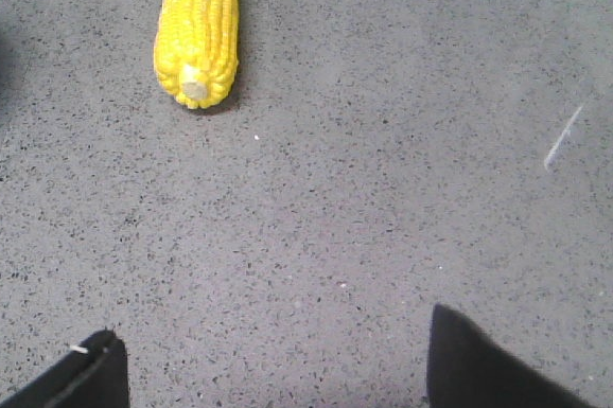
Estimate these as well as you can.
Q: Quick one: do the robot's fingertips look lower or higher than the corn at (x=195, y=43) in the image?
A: lower
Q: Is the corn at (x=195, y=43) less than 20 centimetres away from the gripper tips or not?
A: no
